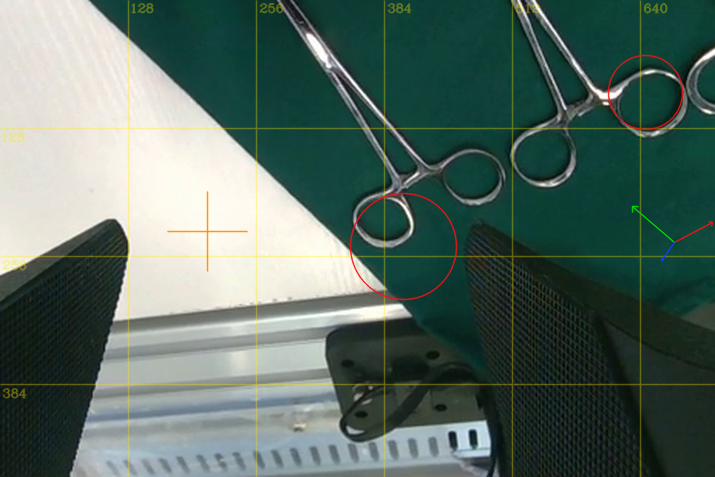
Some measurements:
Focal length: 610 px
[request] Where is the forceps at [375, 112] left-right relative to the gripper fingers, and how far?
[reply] Right: 1.1 inches
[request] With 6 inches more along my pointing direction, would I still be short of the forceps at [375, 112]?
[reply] No
